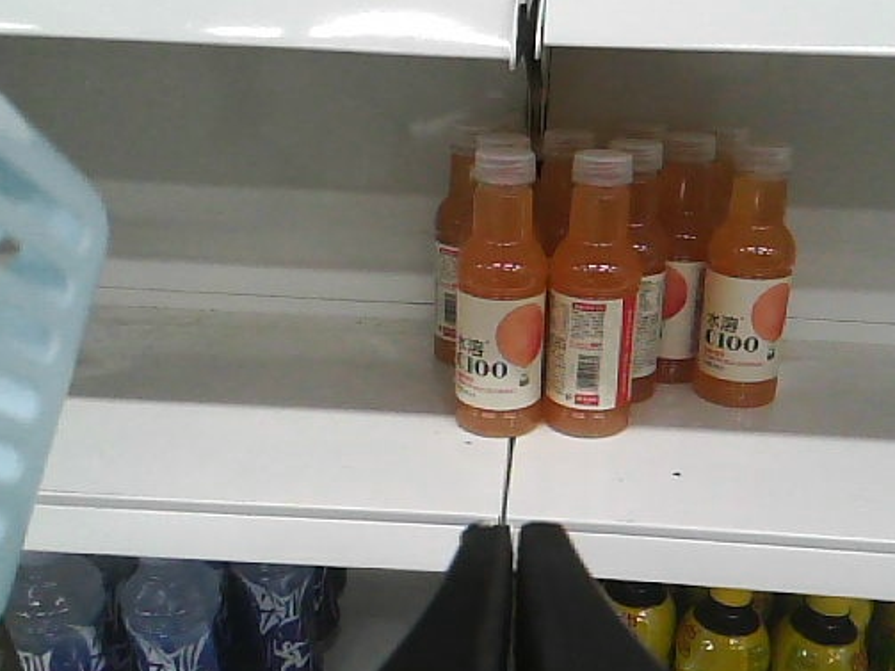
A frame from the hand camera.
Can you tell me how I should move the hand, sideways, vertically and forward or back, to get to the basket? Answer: 5.2 inches left, 0.9 inches up and 5.7 inches forward to get there.
